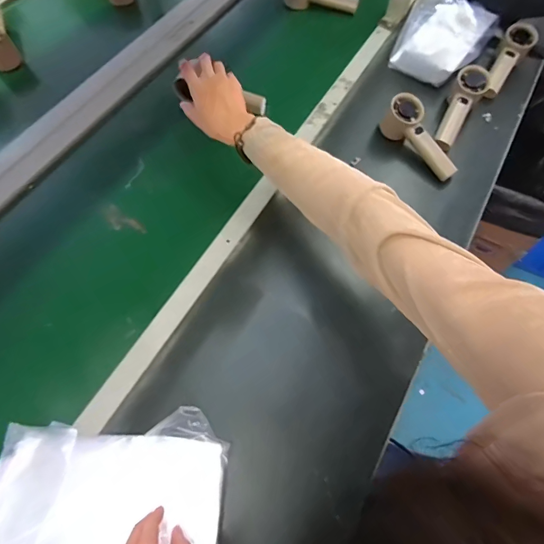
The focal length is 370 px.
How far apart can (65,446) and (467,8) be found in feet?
3.073

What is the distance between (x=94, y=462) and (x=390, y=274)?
379mm

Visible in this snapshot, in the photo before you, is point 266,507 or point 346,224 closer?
point 346,224

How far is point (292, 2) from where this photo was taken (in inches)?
29.63

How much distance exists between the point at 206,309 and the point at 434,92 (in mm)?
580

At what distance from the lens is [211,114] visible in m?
0.517

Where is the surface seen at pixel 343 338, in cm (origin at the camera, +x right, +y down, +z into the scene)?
(10.5, 9.6, 53.7)

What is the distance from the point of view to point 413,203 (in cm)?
59.3

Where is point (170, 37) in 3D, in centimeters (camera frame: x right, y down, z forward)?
(-19.8, -45.9, 70.6)

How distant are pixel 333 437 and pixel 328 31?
81.0 centimetres

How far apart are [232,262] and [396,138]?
13.96 inches

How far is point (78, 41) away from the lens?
0.934m

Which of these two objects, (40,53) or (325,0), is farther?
(40,53)

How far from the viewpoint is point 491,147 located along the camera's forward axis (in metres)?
0.617

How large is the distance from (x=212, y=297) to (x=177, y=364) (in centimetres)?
9.7

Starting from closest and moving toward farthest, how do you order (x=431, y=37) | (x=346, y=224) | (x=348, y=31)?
1. (x=346, y=224)
2. (x=431, y=37)
3. (x=348, y=31)

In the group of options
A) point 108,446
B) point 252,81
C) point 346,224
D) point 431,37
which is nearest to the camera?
point 346,224

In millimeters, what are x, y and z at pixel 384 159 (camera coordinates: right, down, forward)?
(197, -197, 621)

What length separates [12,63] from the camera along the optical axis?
70.2cm

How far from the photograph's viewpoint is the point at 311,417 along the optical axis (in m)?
0.511

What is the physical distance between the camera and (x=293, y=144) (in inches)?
17.17

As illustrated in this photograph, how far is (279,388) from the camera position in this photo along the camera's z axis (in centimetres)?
51.8

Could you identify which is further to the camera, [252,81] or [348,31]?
[252,81]
